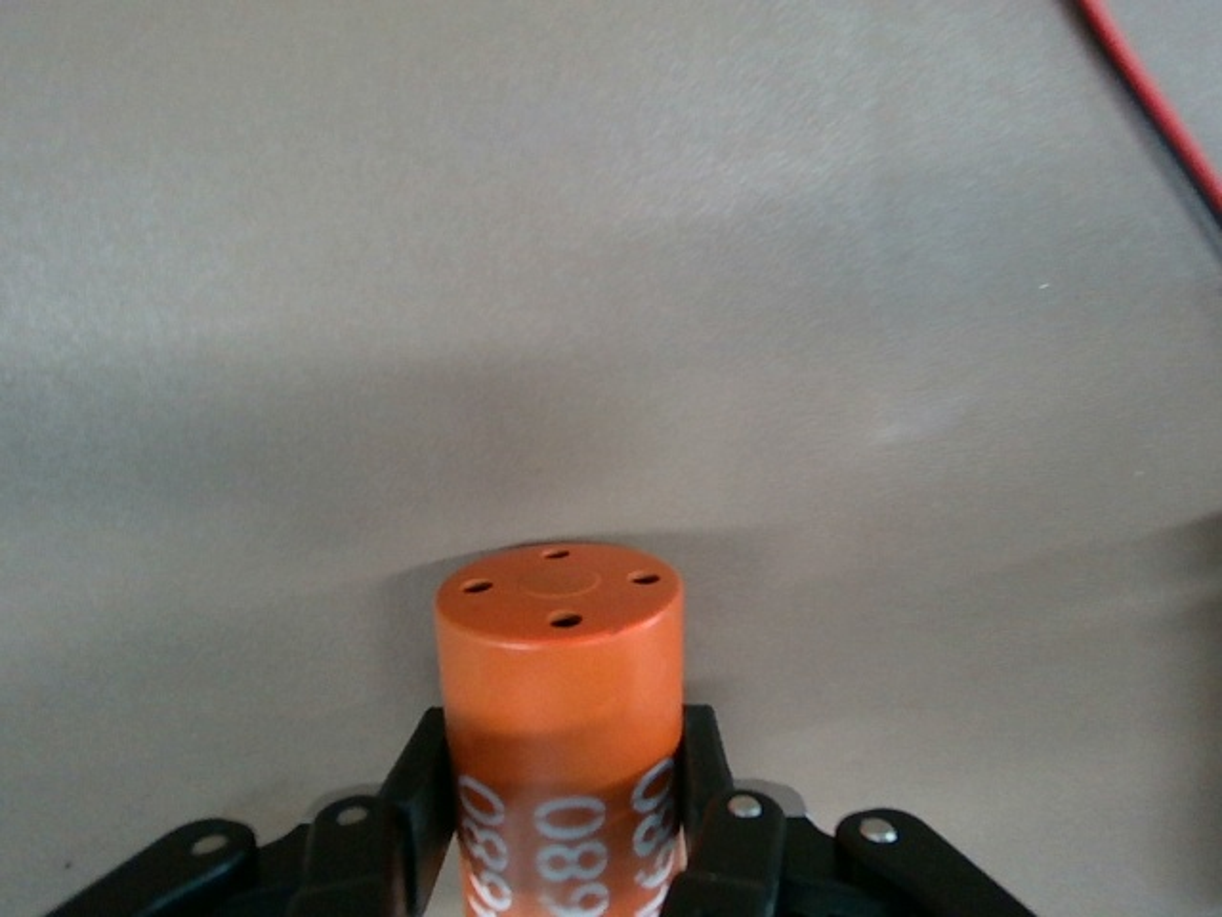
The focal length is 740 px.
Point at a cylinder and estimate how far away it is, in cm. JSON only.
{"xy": [560, 660], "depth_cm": 11.6}
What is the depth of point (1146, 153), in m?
0.153
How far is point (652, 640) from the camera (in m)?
0.123
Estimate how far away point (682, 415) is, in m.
0.156
